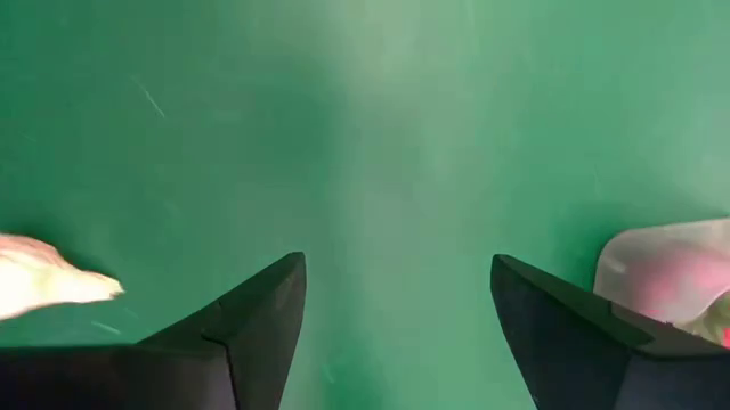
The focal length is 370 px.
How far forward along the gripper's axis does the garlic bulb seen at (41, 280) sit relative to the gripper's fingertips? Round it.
Something like 7 cm.
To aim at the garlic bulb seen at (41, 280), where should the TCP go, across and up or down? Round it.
Go 19 cm left and 5 cm down.
